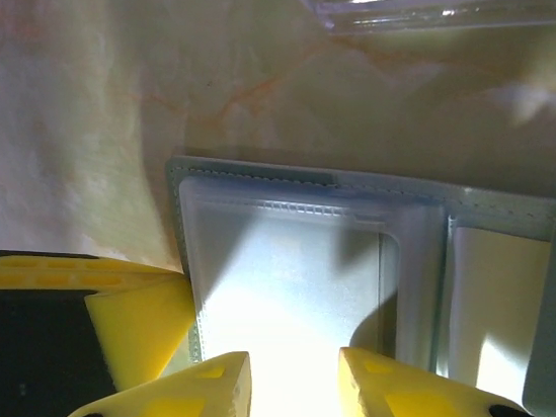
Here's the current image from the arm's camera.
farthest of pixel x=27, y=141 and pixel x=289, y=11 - pixel x=27, y=141
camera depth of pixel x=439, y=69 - 0.074 meters
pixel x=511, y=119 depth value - 0.070 meters
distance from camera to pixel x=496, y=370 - 0.080 meters
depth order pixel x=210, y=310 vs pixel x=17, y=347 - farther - pixel x=210, y=310
